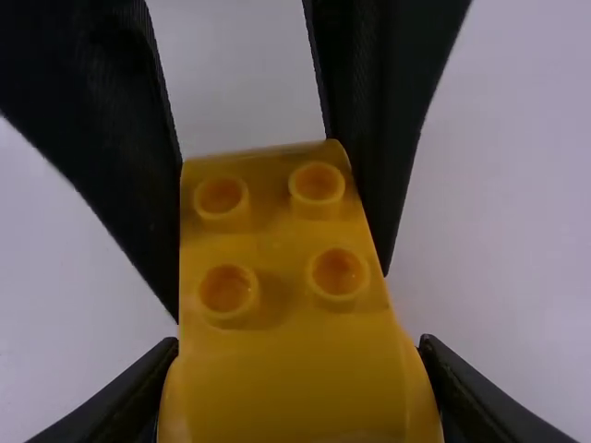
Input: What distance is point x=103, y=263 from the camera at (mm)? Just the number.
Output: 119
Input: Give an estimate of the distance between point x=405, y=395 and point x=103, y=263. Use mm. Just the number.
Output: 103
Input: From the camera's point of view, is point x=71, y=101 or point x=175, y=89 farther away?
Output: point x=175, y=89
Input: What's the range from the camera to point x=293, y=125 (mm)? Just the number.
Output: 149
